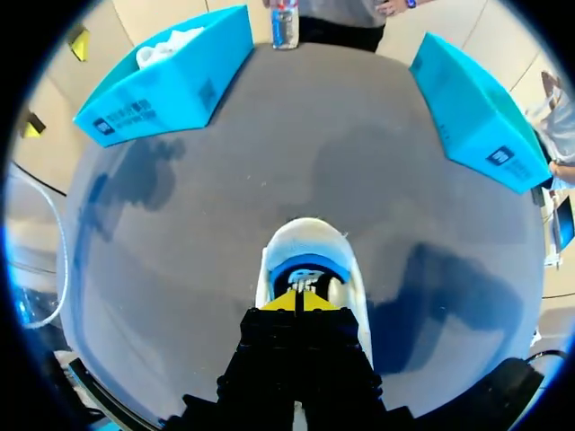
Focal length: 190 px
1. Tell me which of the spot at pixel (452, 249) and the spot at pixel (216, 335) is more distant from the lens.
spot at pixel (452, 249)
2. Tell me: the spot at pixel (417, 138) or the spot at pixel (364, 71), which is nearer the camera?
spot at pixel (417, 138)
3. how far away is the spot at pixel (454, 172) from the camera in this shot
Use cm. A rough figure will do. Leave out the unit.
24
